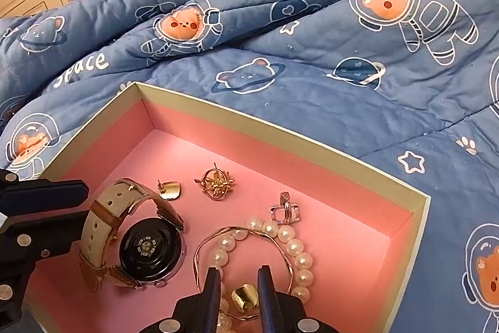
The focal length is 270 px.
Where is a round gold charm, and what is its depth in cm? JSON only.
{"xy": [216, 181], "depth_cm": 17.0}
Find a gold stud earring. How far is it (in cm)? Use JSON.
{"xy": [169, 188], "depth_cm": 17.8}
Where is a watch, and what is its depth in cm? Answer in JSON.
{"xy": [147, 246], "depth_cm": 15.1}
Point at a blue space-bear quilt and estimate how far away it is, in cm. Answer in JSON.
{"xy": [463, 126], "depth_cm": 17.3}
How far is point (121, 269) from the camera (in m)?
0.144
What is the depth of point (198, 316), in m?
0.087
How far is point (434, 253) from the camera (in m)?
0.137
